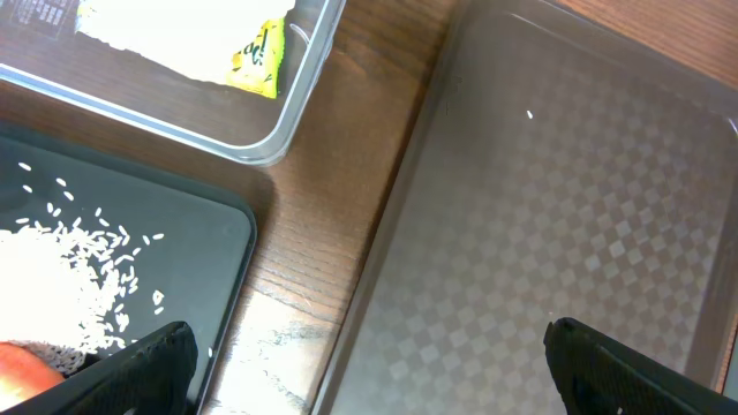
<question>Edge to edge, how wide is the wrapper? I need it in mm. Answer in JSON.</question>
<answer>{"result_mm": 28}</answer>
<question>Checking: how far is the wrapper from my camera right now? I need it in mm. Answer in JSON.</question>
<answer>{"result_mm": 242}</answer>
